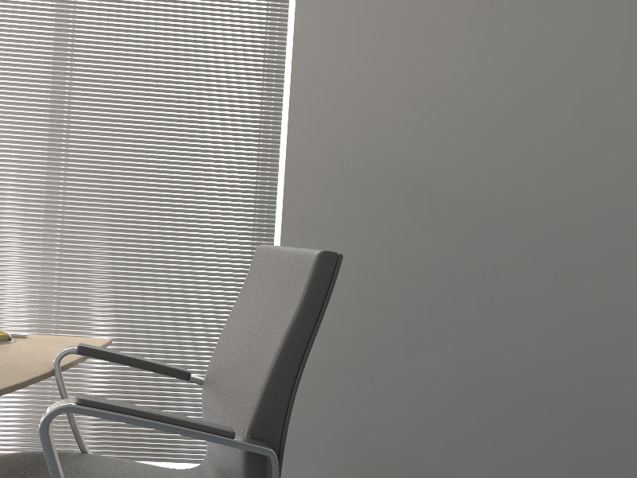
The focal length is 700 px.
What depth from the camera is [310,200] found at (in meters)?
2.95

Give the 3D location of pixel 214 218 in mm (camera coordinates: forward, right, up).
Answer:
(2987, -444, 88)

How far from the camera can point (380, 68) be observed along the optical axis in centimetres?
298

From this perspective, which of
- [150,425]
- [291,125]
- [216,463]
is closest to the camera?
[150,425]

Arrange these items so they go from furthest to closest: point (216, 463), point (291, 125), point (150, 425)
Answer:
1. point (291, 125)
2. point (216, 463)
3. point (150, 425)

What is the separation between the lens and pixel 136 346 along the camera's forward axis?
9.70ft

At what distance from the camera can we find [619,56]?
10.1ft

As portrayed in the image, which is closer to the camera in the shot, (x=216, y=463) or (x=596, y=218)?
(x=216, y=463)

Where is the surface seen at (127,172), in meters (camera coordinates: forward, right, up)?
(2.96, -0.81, 0.28)

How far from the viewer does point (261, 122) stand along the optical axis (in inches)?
118

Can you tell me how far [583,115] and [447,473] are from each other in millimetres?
1638

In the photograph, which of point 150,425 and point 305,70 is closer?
point 150,425

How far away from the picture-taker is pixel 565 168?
3049 mm

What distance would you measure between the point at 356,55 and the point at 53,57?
1.27 m

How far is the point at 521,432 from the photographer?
9.95 ft

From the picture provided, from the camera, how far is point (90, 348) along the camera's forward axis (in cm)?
163

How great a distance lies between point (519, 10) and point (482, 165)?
0.68 m

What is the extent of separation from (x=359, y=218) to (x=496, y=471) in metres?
1.23

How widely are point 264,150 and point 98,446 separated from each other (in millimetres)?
1434

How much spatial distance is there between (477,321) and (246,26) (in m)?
1.59

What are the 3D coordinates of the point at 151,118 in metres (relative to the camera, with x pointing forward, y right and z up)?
(2.96, -0.71, 0.51)

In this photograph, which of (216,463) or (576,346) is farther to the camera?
(576,346)

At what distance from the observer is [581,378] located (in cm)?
306
